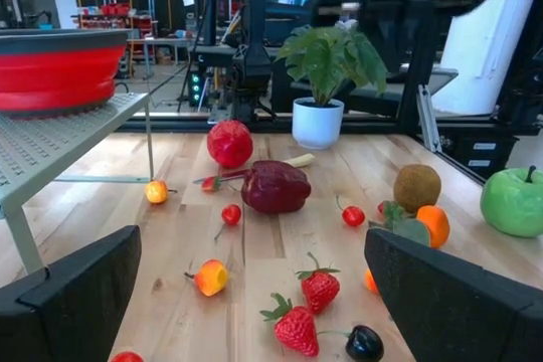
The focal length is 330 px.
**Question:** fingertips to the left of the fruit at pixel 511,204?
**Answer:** yes

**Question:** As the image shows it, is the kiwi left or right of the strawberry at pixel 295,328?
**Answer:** right

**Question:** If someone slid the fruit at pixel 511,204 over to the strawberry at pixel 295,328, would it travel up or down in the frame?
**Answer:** down

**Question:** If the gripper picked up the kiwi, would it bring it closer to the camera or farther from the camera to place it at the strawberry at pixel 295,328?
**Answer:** closer

